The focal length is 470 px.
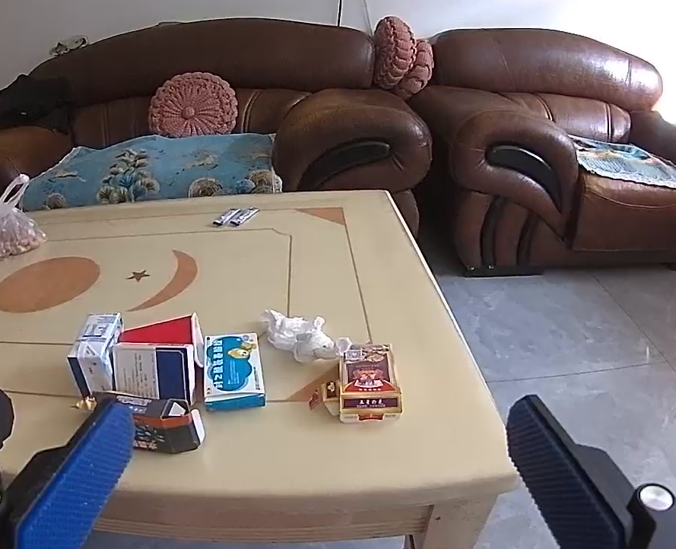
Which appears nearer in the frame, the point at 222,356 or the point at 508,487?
the point at 508,487

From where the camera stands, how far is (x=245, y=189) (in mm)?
1390

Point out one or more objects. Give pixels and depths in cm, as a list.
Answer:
- cigarette pack (369, 383): 45.9 cm
- black carton (168, 424): 37.3 cm

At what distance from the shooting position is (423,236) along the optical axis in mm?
1807

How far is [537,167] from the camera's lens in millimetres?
1446

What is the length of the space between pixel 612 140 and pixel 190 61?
193.9 cm

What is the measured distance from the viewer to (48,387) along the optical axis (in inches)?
18.19

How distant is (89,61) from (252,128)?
884mm

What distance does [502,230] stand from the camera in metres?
1.555

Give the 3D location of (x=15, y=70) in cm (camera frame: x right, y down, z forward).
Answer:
(-174.8, -111.7, 192.4)

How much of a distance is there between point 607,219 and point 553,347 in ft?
1.840

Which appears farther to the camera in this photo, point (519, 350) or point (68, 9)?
point (68, 9)

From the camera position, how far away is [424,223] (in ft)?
5.770

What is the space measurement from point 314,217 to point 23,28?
7.251 feet

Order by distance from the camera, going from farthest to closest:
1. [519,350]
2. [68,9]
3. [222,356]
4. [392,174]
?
1. [68,9]
2. [392,174]
3. [519,350]
4. [222,356]

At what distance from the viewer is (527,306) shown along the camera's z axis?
4.835 feet

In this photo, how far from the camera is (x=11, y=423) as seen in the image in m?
0.132

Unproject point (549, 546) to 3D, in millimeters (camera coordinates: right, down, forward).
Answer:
(409, 517, 717)
